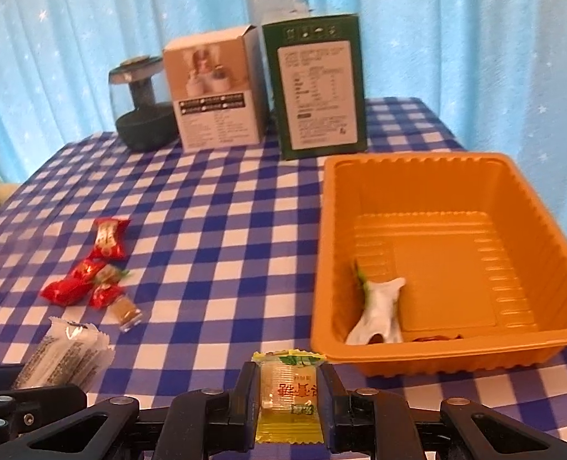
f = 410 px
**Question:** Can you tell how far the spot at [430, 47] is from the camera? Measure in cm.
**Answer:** 74.1 cm

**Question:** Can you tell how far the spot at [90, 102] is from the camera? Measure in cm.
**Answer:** 108.1 cm

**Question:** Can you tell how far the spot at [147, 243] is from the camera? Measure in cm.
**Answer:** 48.2 cm

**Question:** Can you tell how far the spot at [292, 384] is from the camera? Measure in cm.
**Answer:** 12.5 cm

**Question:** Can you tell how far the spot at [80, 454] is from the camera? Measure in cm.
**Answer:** 6.0 cm

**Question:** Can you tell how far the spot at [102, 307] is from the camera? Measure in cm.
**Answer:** 40.0 cm

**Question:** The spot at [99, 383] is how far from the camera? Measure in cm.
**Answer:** 31.9 cm

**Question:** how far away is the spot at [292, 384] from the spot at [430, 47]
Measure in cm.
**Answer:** 79.9 cm

